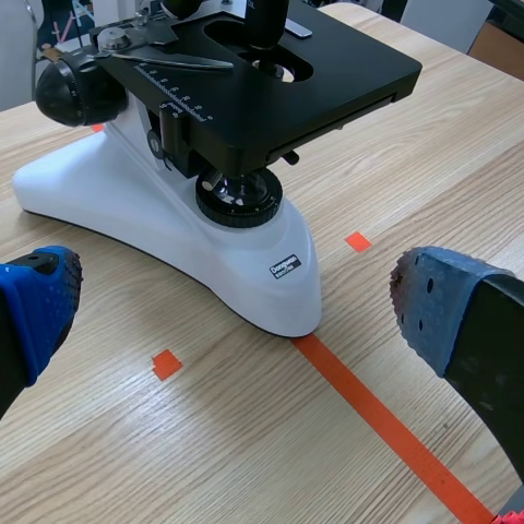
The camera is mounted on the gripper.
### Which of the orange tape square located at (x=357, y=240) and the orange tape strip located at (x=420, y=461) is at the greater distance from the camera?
orange tape square

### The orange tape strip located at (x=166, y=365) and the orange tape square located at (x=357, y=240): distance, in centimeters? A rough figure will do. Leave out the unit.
22

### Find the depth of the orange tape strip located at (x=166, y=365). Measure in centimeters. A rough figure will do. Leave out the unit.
32

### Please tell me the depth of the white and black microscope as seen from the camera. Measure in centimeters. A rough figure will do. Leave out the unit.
21

